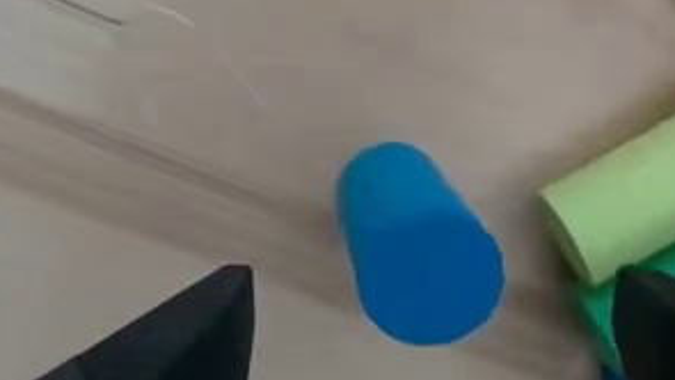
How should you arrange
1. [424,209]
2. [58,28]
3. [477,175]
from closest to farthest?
[424,209] → [58,28] → [477,175]

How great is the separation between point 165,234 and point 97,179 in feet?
0.08

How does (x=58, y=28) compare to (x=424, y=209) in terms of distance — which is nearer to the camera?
(x=424, y=209)

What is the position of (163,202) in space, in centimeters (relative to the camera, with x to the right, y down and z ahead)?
(-4.8, 0.3, 21.1)

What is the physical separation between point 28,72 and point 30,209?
0.04 metres

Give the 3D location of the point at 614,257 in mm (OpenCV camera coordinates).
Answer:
(73, 18, 193)

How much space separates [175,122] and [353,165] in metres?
0.05

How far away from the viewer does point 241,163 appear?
20.8cm

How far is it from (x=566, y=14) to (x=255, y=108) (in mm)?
89

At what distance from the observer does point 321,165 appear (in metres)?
0.21

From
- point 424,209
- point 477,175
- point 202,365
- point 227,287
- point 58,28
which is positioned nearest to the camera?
point 202,365

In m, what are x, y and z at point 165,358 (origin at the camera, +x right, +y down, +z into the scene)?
(-0.016, 0.016, 0.073)

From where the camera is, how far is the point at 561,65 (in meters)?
0.20

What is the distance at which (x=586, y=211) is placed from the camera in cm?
19.0

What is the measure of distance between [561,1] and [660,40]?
0.103ft

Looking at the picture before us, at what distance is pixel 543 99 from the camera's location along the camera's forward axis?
0.21 metres

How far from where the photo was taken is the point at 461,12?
7.77 inches

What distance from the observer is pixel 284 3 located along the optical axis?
19.4 cm

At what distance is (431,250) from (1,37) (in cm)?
12.4

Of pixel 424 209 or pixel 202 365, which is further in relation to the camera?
pixel 424 209

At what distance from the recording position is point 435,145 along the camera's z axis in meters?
0.21

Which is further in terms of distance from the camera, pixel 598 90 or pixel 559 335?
pixel 559 335

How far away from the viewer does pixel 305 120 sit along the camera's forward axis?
0.20m
